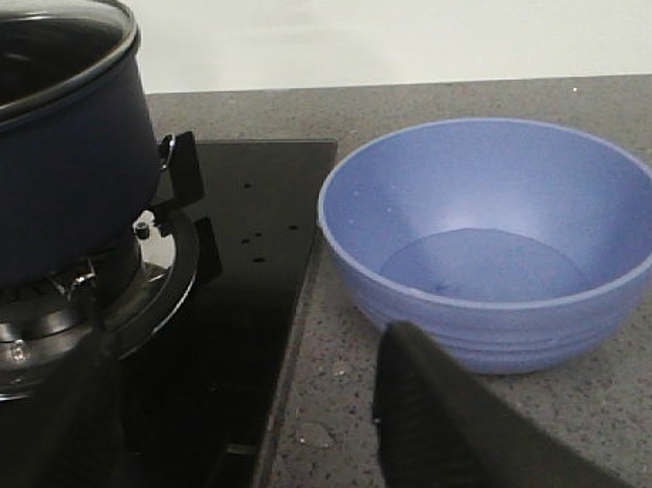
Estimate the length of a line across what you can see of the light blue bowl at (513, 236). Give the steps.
Actual span ≈ 14.8 cm
Edge pixels: (340, 163), (637, 301)
Span in pixels = √((637 − 340)² + (301 − 163)²) = 327 px
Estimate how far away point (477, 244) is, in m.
0.381
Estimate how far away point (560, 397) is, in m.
0.304
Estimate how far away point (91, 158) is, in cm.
30.7
